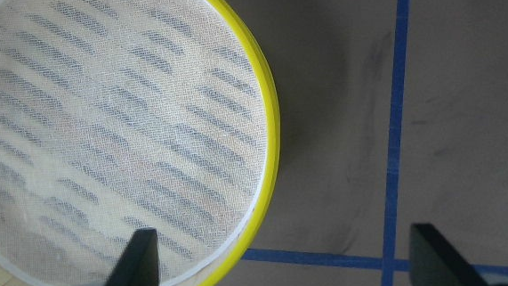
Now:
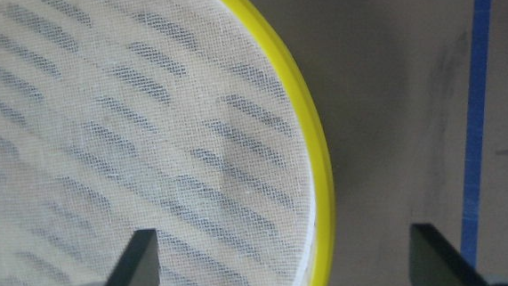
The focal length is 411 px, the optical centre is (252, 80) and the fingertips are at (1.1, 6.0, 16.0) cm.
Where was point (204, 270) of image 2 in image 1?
[193, 189]
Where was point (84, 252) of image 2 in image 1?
[108, 177]
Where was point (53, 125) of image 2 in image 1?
[89, 87]
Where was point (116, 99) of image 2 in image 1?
[134, 69]
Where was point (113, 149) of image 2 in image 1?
[131, 104]
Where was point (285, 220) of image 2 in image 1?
[250, 154]
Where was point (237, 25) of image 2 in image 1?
[219, 20]
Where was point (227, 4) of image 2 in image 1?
[213, 5]
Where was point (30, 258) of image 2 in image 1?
[69, 182]
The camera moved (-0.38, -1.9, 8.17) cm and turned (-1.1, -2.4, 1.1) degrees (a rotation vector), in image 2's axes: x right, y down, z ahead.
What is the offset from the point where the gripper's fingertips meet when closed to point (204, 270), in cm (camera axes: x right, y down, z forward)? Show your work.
Same point in image 1: (193, 189)
Lens distortion: small
With the camera's turn undone = (193, 189) rotated by (1.1, 2.4, -1.1) degrees = (213, 181)
Shift in y = 181 - 270 = -89 px
Pixels from centre = 181 - 80 = 101 px
Depth = (focal length * move down - pixels from centre * move ahead) / shift = (411 * (-1.9) - 101 * 8.17) / (-89) = (-780.9 - 825.17) / (-89) = -1606.07 / (-89) = 18.0 cm
Right of the camera = (x - centre x) * depth / focal length = (204 - 252) * 18.0 / 411 = -2.1 cm
Down from the camera = (y - centre y) * depth / focal length = (270 - 80) * 18.0 / 411 = 8.3 cm
Offset = (right, down, depth) - fingertips = (-2.1, 8.3, 18.0) - (1.1, 6.0, 16.0) = (-3.2, 2.3, 2.0) cm
Between the fingers? no
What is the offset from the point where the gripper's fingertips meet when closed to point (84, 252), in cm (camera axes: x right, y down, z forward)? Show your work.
Same point in image 1: (108, 177)
Lens distortion: small
With the camera's turn undone = (108, 177) rotated by (1.1, 2.4, -1.1) degrees = (129, 170)
Shift in y = 170 - 252 = -82 px
Pixels from centre = 170 - 80 = 90 px
Depth = (focal length * move down - pixels from centre * move ahead) / shift = (411 * (-1.9) - 90 * 8.17) / (-82) = (-780.9 - 735.3) / (-82) = -1516.2 / (-82) = 18.5 cm
Right of the camera = (x - centre x) * depth / focal length = (84 - 252) * 18.5 / 411 = -7.6 cm
Down from the camera = (y - centre y) * depth / focal length = (252 - 80) * 18.5 / 411 = 7.7 cm
Offset = (right, down, depth) - fingertips = (-7.6, 7.7, 18.5) - (1.1, 6.0, 16.0) = (-8.7, 1.7, 2.5) cm
Between the fingers? no
